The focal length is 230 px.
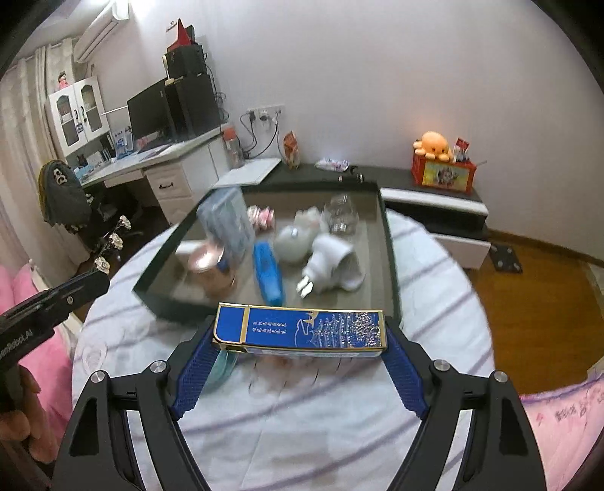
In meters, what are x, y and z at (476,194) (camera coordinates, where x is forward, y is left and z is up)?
(0.930, -0.948, 0.341)

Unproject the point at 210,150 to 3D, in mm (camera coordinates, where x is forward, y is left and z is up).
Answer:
(1136, 485, 600)

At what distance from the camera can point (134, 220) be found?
1.77 m

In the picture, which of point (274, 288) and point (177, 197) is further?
point (177, 197)

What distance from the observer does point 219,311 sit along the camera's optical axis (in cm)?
10.3

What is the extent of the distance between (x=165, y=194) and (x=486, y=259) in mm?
1925

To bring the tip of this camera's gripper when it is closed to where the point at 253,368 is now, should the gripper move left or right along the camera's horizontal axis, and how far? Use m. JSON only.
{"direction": "left", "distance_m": 0.042}

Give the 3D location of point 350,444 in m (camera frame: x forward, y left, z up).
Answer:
(0.134, -0.041, -0.144)

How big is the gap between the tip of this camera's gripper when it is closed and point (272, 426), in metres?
0.11

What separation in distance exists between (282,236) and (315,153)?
46.80 inches

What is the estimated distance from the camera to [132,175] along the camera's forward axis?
3.438 feet

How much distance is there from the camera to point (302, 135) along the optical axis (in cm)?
122.4

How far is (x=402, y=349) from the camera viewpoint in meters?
0.08

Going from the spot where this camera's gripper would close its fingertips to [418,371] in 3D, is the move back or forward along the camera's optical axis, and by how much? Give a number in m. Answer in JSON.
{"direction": "back", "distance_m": 0.060}

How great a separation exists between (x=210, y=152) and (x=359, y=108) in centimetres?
84.5

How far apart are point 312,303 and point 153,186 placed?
1.24m

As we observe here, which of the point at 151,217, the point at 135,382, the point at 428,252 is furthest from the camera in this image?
the point at 151,217

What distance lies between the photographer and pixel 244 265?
0.30 m

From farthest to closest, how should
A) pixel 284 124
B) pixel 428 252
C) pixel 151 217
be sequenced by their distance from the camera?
pixel 151 217 → pixel 284 124 → pixel 428 252

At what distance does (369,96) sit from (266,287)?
47.32 inches

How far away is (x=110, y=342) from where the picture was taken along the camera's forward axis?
21.9 centimetres

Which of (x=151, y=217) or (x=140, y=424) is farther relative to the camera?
(x=151, y=217)

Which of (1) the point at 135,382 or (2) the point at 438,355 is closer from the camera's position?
(1) the point at 135,382

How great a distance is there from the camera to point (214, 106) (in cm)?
110.4

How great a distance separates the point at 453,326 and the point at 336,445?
6.26 inches

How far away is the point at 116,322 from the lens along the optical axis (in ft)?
0.80

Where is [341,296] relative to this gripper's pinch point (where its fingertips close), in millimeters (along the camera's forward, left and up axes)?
(115, -45, -4)
